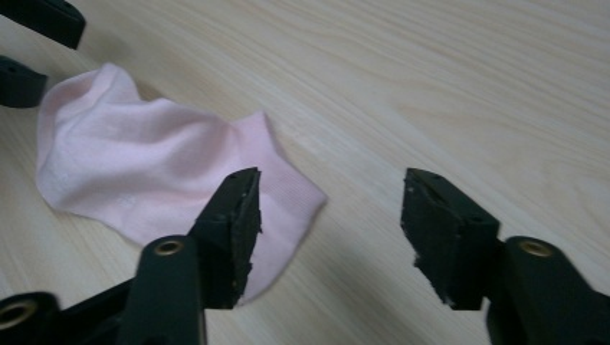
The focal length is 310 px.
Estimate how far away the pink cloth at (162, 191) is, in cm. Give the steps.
True size ≈ 7.1 cm
Edge pixels: (137, 242), (203, 112)
Size in the image = √((203 - 137)² + (242 - 112)²) = 146 px
Distance = focal length × true size / size in the image = 310 × 7.1 / 146 = 15.1 cm
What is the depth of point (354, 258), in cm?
13.8
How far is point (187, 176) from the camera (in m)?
0.166
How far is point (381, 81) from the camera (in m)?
0.184
